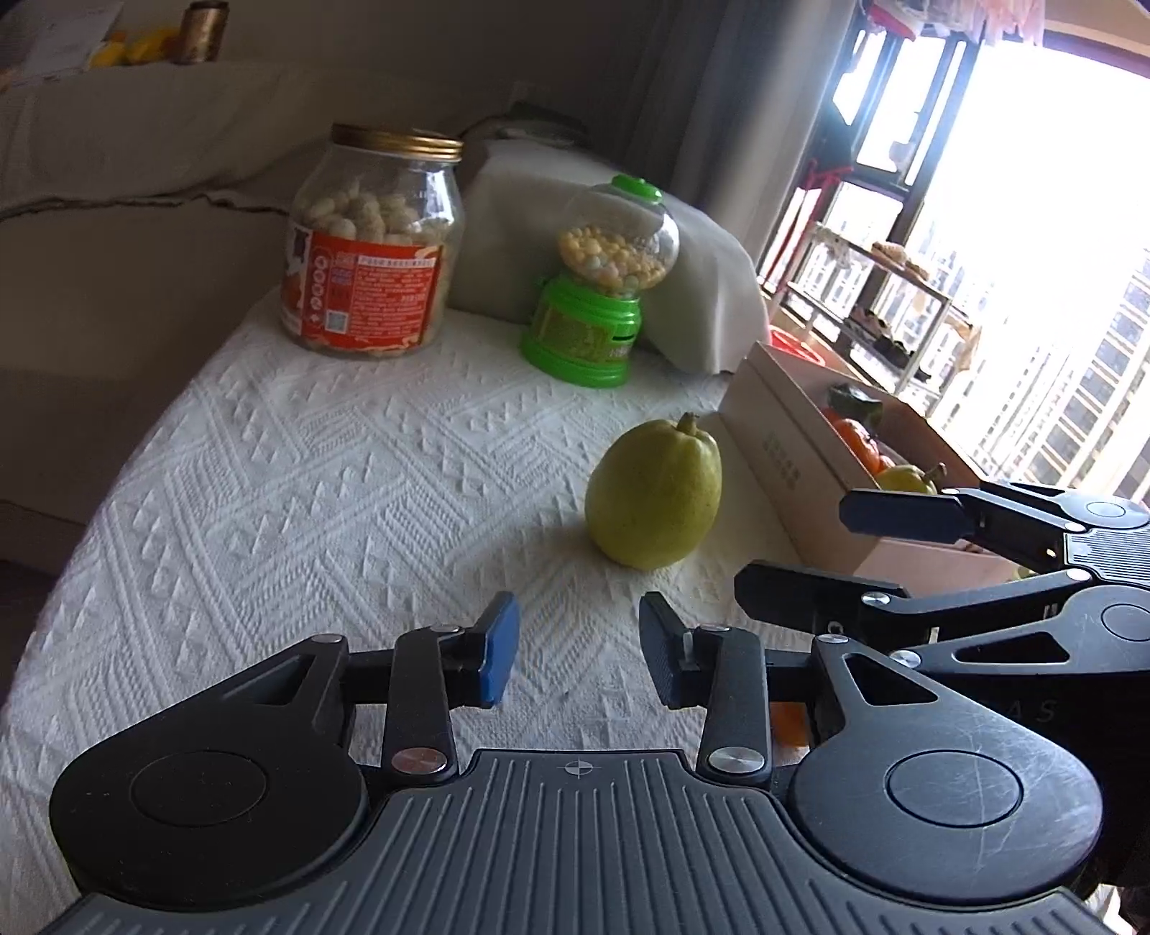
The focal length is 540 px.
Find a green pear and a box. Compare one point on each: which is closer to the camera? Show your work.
Green pear: at (656, 485), depth ≈ 21.5 cm
Box: at (792, 449), depth ≈ 32.3 cm
Depths: 21.5 < 32.3
Closer: green pear
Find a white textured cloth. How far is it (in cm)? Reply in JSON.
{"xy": [301, 495], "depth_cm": 21.3}
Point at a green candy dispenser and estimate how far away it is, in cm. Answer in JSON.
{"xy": [617, 231], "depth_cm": 33.8}
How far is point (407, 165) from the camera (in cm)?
26.8
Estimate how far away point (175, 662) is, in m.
0.134
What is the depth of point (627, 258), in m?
0.344
